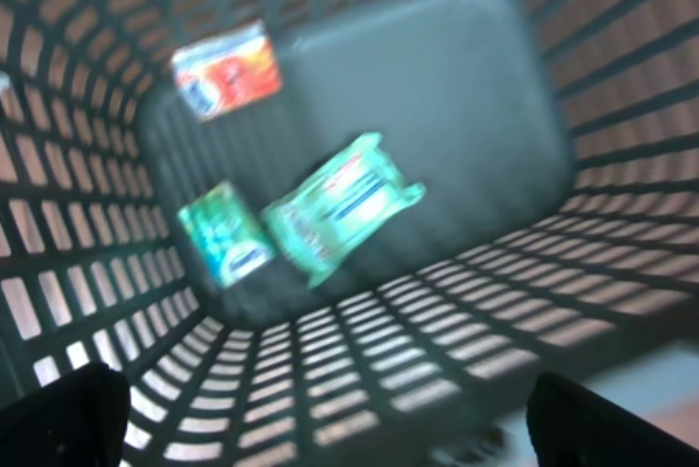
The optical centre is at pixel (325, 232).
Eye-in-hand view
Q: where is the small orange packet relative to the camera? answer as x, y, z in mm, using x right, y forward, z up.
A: [-75, 342, 123]
